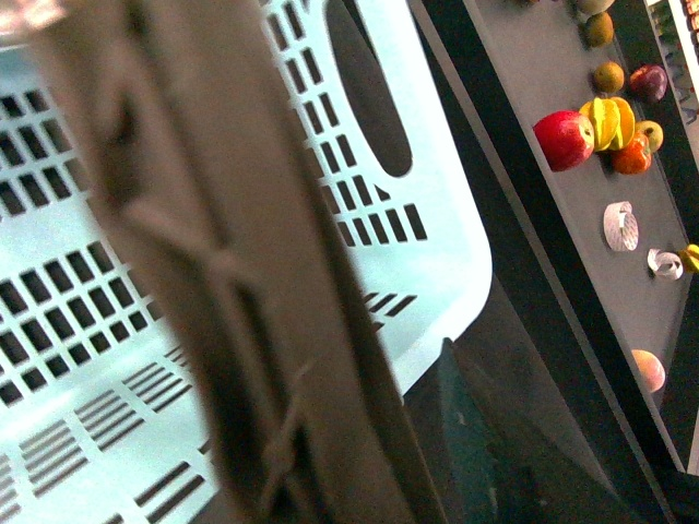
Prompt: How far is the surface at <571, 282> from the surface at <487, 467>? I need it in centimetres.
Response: I get 67.3 centimetres.

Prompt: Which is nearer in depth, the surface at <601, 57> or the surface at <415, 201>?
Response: The surface at <415, 201>, I think.

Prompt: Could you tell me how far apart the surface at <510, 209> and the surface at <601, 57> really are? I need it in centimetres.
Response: About 68.1 centimetres apart.

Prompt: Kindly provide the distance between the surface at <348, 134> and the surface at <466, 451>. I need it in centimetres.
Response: Somewhere around 21.9 centimetres.

